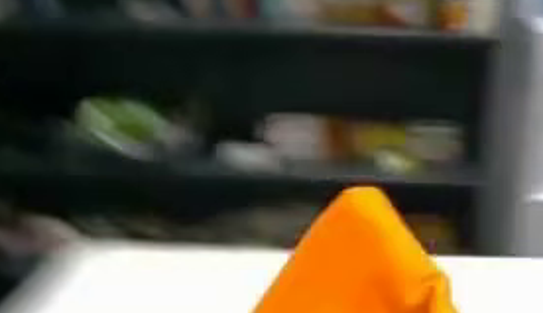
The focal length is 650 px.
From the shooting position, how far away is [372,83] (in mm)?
1890

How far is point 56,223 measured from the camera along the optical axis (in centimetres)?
204.5

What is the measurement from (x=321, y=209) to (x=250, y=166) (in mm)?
321

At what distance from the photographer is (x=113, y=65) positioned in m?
2.02

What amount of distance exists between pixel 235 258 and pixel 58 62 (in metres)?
1.54

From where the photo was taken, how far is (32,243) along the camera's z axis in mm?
2067

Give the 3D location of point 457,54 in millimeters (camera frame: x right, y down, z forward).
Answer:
(531, -294, 1807)

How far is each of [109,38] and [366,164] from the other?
0.82m

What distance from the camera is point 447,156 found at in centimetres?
179.6

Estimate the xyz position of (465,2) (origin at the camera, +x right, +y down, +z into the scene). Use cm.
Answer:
(47.4, -37.8, 155.1)

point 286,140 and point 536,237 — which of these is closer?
point 536,237

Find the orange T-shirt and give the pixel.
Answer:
(335,292)

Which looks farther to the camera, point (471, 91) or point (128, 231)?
point (128, 231)

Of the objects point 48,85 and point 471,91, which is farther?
point 48,85

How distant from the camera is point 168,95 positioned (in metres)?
2.02

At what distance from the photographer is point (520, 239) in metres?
1.60

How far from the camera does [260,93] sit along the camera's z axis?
6.440ft

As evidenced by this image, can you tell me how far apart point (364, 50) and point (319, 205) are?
1.597ft
